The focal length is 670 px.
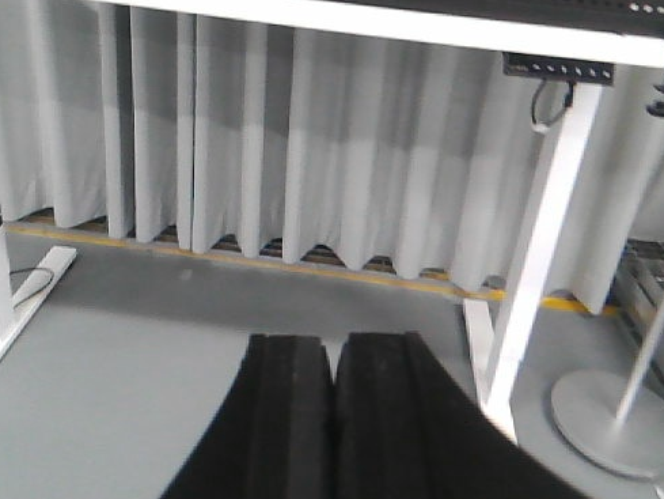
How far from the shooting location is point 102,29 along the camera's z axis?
1513 mm

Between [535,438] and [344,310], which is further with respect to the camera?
[344,310]

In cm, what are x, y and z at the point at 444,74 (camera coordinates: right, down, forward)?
(25.6, -39.8, 150.5)

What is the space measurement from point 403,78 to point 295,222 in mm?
457

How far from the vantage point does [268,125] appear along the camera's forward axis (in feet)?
5.351

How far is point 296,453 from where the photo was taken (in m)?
0.086

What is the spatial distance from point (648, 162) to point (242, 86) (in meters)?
0.965

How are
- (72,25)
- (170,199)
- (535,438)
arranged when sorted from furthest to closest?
1. (170,199)
2. (72,25)
3. (535,438)

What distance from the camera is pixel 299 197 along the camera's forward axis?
1.685 m

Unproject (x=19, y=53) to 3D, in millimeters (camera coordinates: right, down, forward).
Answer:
(-752, -472, 1606)

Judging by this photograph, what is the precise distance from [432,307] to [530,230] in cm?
57.1

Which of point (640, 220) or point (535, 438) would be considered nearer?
point (535, 438)

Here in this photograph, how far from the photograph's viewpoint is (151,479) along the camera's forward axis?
1.223 metres

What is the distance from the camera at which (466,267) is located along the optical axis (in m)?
1.770

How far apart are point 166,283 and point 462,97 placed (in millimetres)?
861

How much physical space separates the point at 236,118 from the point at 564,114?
2.718ft

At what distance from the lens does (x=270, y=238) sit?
72.01 inches

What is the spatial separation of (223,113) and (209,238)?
13.94 inches

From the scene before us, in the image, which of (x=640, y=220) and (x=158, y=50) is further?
(x=640, y=220)

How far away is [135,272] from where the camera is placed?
1733 mm

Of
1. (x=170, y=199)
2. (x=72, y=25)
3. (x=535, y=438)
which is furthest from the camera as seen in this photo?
(x=170, y=199)

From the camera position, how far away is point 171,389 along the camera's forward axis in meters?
1.410

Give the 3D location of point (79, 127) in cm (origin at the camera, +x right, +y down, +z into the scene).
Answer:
(-63.5, -30.8, 168.3)
